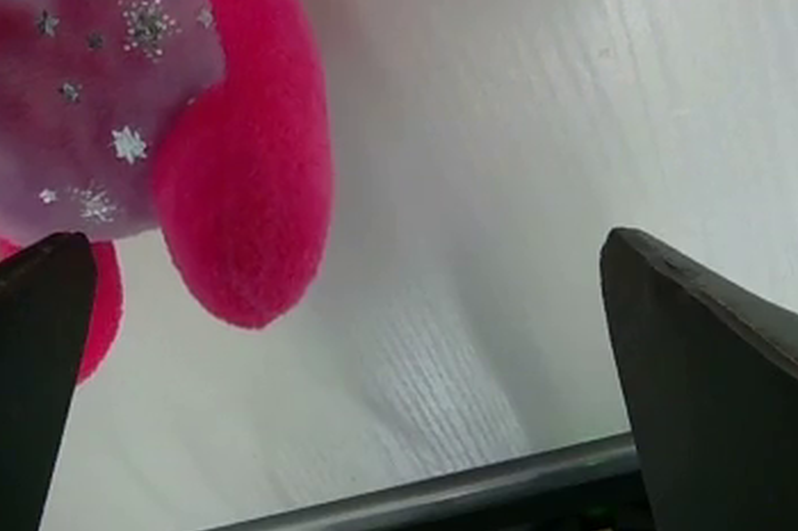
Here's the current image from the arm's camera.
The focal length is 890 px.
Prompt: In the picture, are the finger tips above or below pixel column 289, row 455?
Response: above

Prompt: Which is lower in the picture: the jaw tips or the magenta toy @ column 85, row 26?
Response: the jaw tips

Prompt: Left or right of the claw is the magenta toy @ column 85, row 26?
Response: left

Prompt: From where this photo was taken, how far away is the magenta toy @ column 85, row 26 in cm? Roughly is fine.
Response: approximately 16 cm

